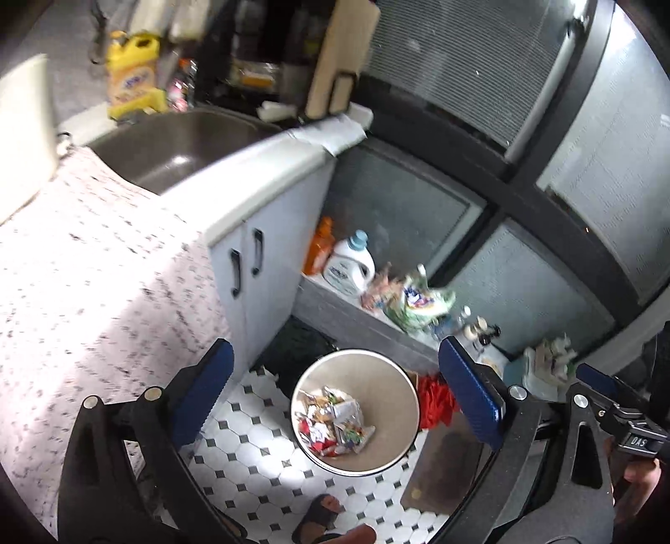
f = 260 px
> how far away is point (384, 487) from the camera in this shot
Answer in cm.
Roughly 81.4 cm from the viewpoint.
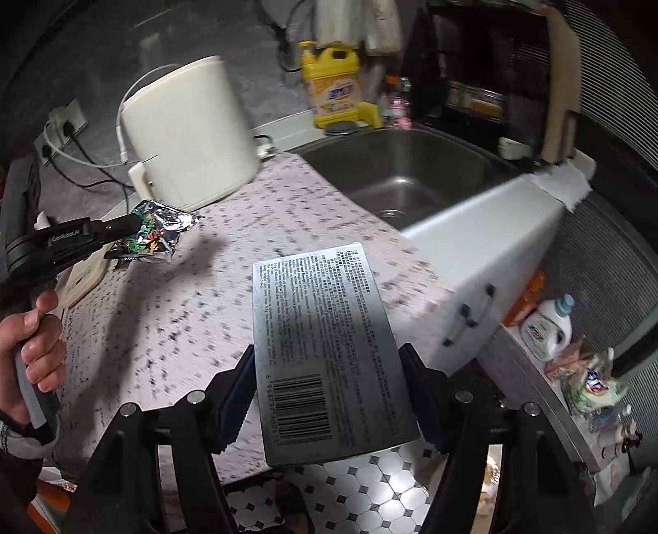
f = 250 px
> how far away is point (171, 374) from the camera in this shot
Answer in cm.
Roughly 21.2 cm from the viewpoint.
